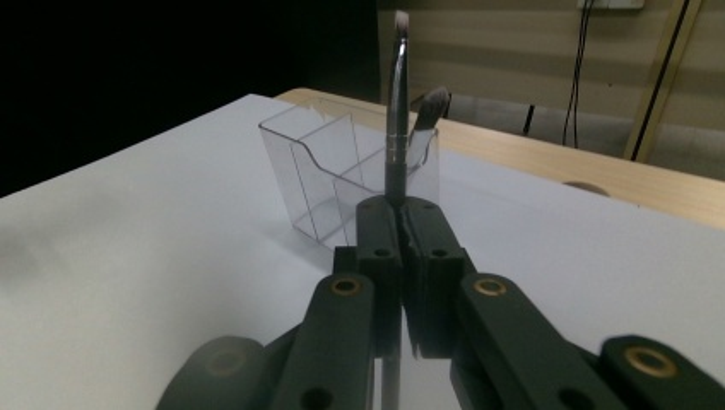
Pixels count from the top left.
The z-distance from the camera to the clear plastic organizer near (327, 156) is 287 mm.
